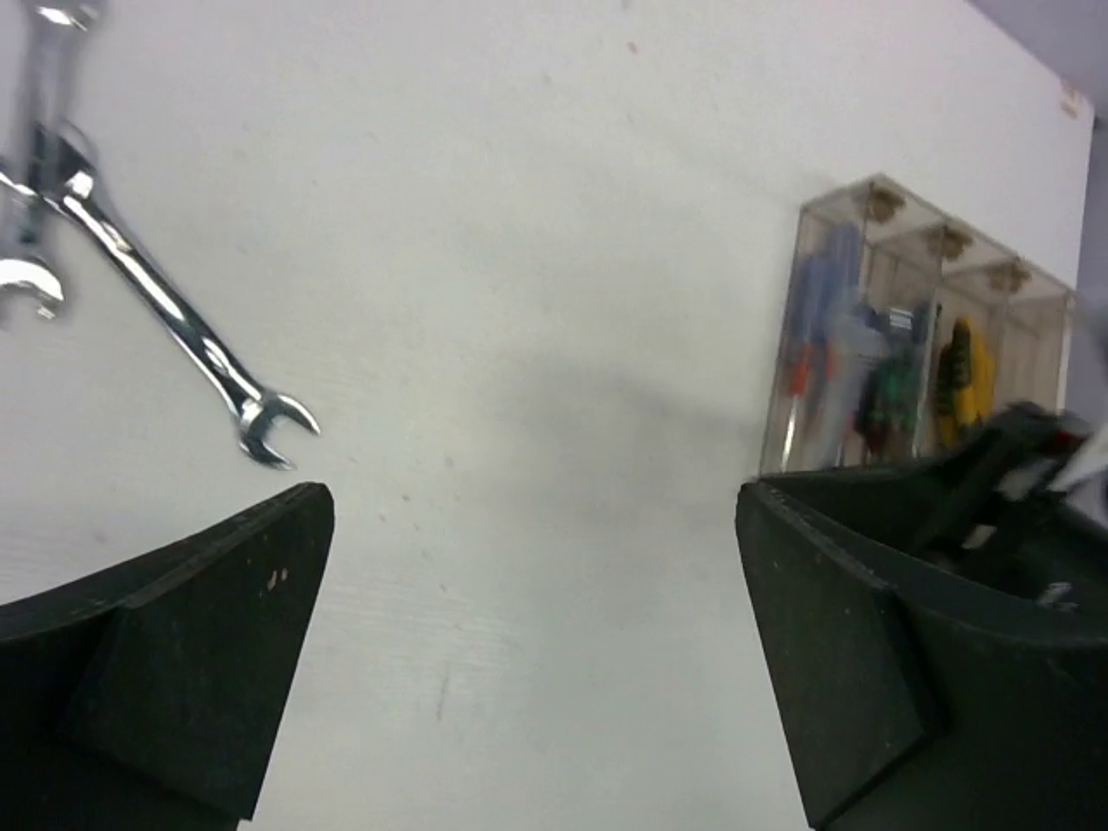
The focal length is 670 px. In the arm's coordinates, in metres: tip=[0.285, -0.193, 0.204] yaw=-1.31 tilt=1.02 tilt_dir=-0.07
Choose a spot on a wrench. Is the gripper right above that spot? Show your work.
Wrench: pixel (78, 198)
Going straight down, the gripper lands at: (348, 467)
Offset right in the image ≈ -0.112 m
Offset up in the image ≈ 0.115 m
Image right, in the arm's axes = (cos(yaw), sin(yaw)) = (cos(-1.31), sin(-1.31)) = (0.258, -0.966)
Image up, in the arm's axes = (-sin(yaw), cos(yaw)) = (0.966, 0.258)
Move = offset right · image right + offset up · image up = -0.112 · (0.258, -0.966) + 0.115 · (0.966, 0.258) = (0.082, 0.138) m
Target = tip + move = (0.285, -0.193) + (0.082, 0.138) = (0.367, -0.055) m
Distance to move = √(0.082² + 0.138²) = 0.161 m
Lined up (within 0.02 m)? 0.161 ≥ 0.02, so no
